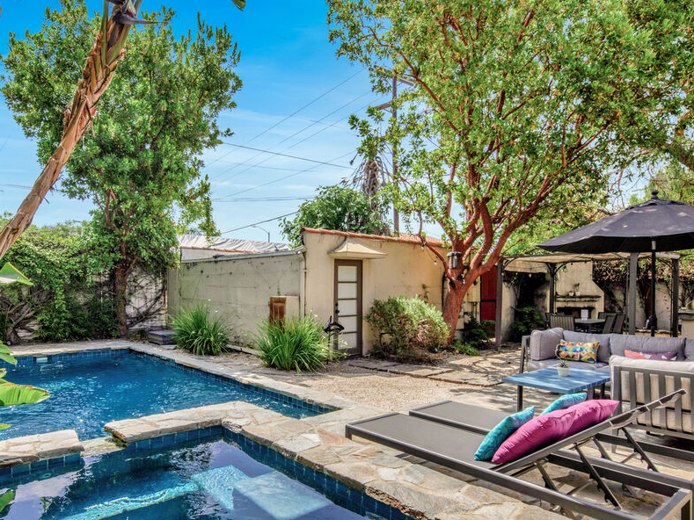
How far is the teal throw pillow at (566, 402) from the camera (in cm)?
314.3
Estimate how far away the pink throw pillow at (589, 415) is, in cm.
300.2
